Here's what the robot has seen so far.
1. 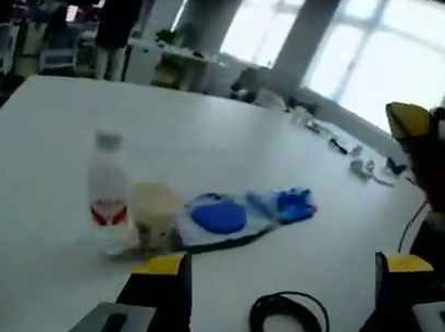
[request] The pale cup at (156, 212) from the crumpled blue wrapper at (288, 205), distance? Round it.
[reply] Around 34 cm.
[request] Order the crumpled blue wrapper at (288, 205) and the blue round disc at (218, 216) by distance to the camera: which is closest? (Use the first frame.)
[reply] The blue round disc.
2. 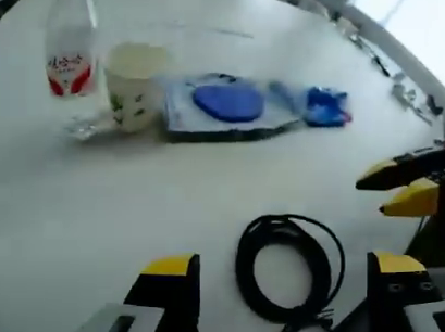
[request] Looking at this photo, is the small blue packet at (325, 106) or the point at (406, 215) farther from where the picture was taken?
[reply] The small blue packet at (325, 106).
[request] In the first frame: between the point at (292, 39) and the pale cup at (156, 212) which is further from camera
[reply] The point at (292, 39).
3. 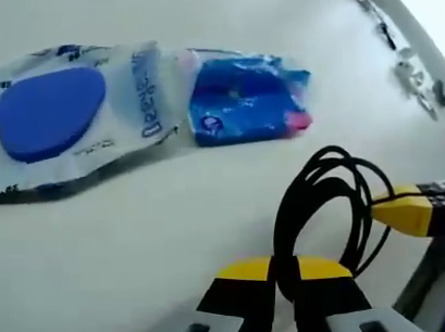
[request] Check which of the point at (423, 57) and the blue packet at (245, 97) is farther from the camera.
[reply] The point at (423, 57).
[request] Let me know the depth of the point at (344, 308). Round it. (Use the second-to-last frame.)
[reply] Around 19 cm.
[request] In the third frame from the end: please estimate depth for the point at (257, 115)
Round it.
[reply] Around 123 cm.
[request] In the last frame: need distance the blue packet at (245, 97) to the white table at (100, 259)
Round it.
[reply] Around 19 cm.
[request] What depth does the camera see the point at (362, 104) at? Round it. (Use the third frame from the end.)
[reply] Around 222 cm.
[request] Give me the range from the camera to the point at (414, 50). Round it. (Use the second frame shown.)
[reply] Around 151 cm.
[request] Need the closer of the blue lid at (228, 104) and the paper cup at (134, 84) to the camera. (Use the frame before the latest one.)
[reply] The paper cup.
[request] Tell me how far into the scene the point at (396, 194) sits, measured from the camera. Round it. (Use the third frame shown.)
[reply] Around 14 cm.
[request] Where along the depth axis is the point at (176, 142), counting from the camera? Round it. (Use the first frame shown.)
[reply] Around 65 cm.
